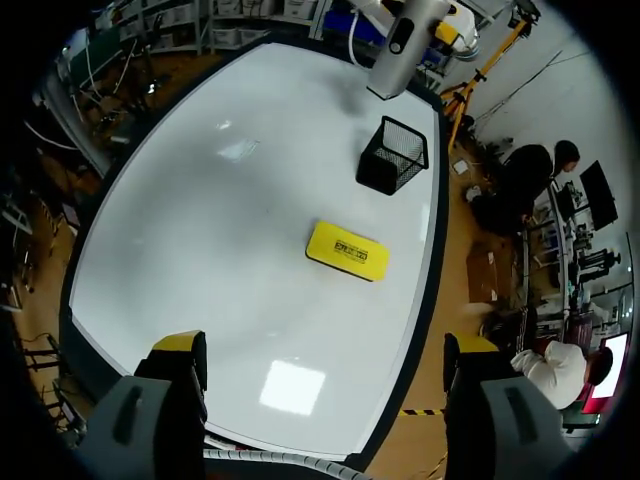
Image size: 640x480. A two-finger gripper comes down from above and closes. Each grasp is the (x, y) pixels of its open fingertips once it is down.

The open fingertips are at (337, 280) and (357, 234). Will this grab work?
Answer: Yes

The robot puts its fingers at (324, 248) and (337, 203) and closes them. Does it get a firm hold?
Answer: No

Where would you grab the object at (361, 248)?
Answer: [[336, 285], [347, 224]]

